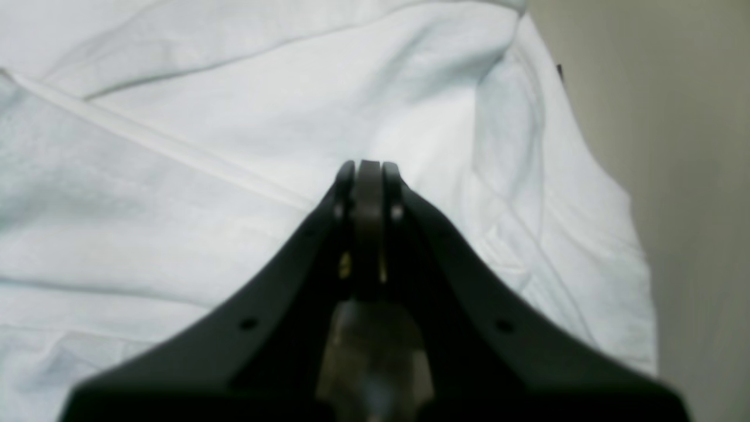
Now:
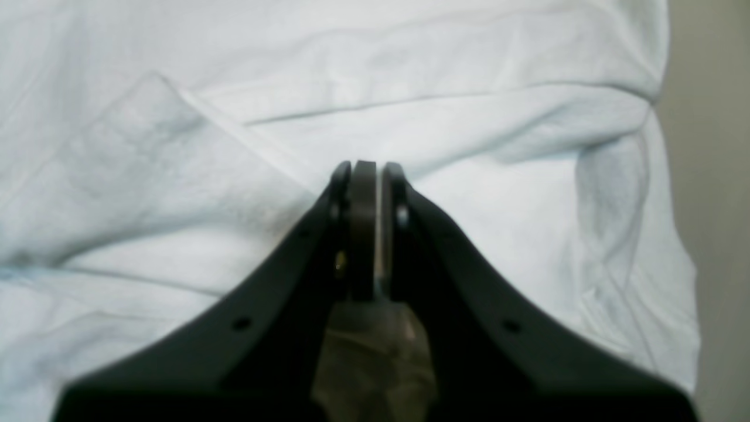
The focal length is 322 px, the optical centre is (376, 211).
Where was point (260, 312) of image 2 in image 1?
on the gripper
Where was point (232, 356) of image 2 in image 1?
on the gripper
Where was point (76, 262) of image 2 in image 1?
out of view
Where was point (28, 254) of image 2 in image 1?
out of view
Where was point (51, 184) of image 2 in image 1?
out of view
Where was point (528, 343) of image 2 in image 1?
on the gripper
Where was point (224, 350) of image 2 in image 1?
on the gripper
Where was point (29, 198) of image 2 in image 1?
out of view
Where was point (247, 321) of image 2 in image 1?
on the gripper
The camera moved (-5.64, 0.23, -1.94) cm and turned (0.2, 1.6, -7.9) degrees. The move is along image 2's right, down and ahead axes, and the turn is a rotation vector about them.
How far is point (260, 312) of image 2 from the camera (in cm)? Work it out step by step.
Same point in image 1: it moves with the camera, so can't triangulate
Estimated depth: about 6.1 cm
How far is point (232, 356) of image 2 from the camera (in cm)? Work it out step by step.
Same point in image 1: it moves with the camera, so can't triangulate
Estimated depth: about 5.0 cm
